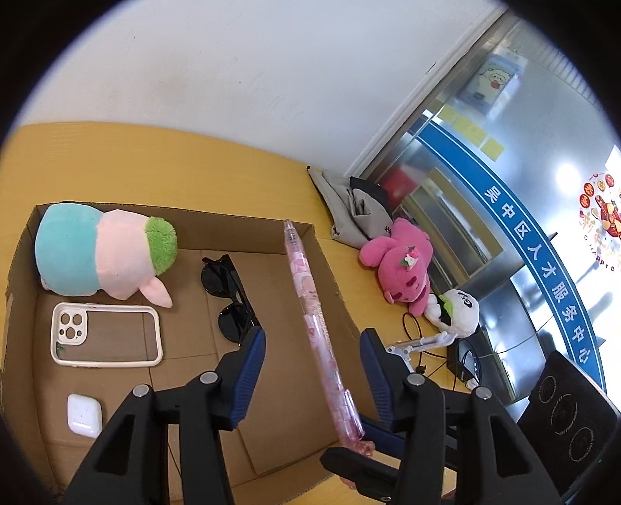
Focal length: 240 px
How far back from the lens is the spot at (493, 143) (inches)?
22.3
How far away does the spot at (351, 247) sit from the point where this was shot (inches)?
24.4
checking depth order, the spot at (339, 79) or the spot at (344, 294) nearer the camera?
spot at (344, 294)
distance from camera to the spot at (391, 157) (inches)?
35.1
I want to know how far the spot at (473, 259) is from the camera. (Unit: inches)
26.5
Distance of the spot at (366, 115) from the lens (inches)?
28.5
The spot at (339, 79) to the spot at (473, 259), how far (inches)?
28.9
